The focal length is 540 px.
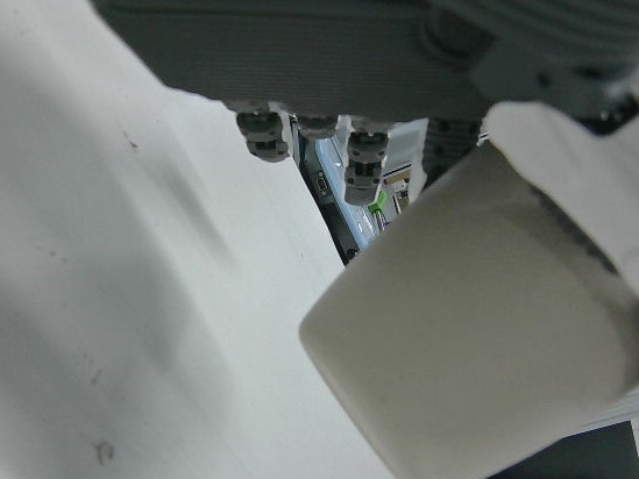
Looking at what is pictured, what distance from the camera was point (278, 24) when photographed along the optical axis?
0.075 metres

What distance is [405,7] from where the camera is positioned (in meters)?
0.072

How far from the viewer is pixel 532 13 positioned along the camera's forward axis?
0.197 ft

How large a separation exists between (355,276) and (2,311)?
0.097 metres

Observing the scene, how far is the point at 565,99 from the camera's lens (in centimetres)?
7.2

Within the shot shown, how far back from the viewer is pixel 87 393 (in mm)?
163

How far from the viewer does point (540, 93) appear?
0.074 m

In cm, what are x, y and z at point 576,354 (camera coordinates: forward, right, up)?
(10.4, 5.0, -2.2)

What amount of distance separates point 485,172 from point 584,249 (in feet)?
0.078

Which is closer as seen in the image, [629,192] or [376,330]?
[629,192]

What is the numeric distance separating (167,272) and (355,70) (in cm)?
17.4

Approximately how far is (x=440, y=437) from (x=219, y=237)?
0.214m

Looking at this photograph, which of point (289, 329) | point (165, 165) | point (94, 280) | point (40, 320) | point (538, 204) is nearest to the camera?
point (538, 204)

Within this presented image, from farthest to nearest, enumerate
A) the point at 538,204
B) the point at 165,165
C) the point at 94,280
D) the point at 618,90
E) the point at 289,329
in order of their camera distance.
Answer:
the point at 289,329, the point at 165,165, the point at 94,280, the point at 538,204, the point at 618,90

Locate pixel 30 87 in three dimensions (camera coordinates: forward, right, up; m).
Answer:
(0.191, -0.103, 0.054)

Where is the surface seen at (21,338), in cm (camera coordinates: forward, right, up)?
(14.7, -8.2, -2.8)

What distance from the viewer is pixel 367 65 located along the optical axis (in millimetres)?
81

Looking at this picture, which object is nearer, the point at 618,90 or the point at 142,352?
the point at 618,90

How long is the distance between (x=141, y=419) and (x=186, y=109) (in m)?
0.202

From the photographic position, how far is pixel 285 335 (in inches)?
13.83

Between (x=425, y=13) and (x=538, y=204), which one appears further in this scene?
(x=538, y=204)

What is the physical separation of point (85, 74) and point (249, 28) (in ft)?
0.599

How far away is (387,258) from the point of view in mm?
117
